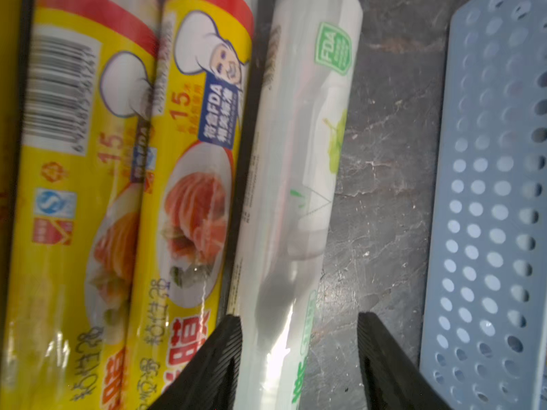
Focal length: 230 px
Depth estimate for the point at <271, 50>, please. I need it in m. 0.115 m
quick q: the point at <475, 125> farther from cam than the point at <421, 378>? yes
Need to know how much deeper the point at <496, 68> is than the point at <224, 123>. I need it in m. 0.032 m
